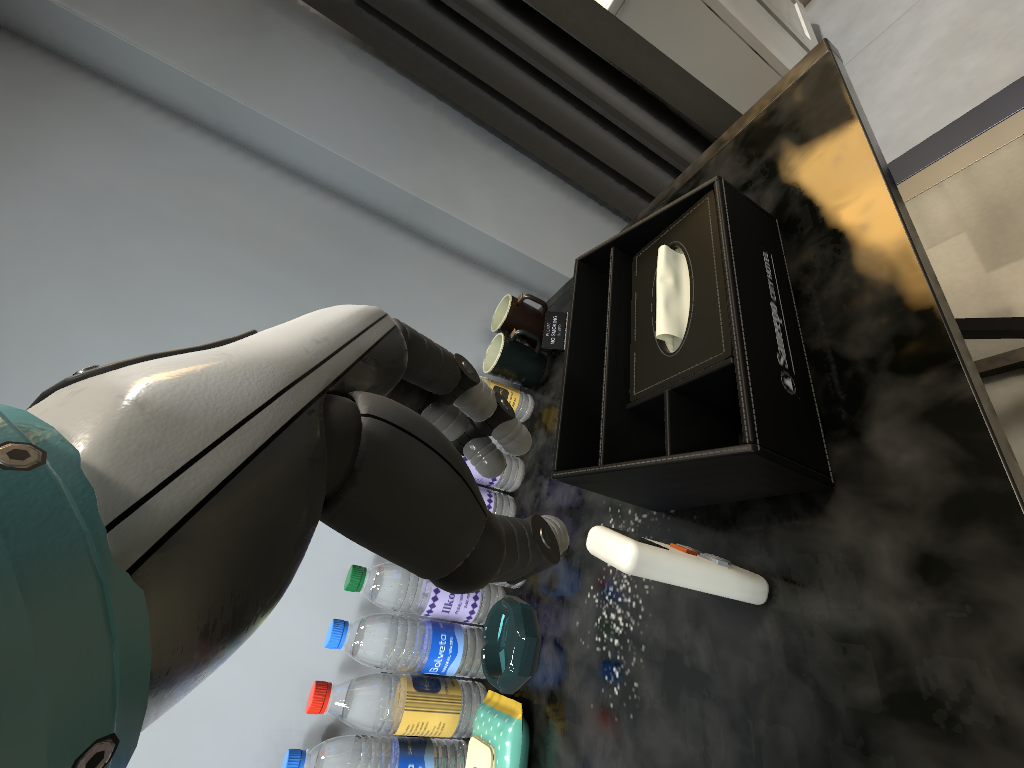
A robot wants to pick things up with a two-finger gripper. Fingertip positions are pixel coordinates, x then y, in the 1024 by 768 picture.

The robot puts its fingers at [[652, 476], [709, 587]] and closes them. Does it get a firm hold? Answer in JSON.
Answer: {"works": false, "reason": "misses"}

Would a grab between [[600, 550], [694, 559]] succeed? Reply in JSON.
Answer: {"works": true}

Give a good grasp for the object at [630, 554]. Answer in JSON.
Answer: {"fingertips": [[633, 587], [648, 523]]}

